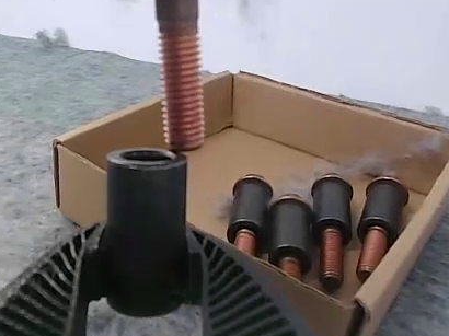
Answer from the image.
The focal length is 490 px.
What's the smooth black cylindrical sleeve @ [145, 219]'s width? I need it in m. 0.019 meters
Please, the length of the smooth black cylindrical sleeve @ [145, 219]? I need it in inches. 1.5 inches
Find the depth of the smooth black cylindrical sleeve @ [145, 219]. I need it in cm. 10.8 centimeters
